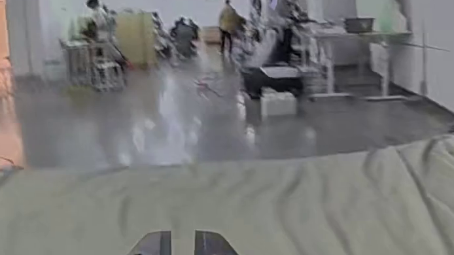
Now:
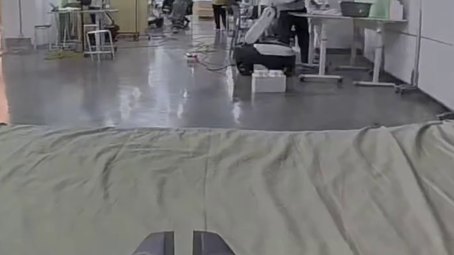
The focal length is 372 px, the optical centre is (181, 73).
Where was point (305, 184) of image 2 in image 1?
[314, 211]
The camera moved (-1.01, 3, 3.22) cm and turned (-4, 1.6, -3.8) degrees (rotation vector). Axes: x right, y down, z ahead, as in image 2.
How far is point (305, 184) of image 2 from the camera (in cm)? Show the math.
In image 1: (314, 211)
Lens distortion: too large to triangulate
Depth ≈ 69.6 cm
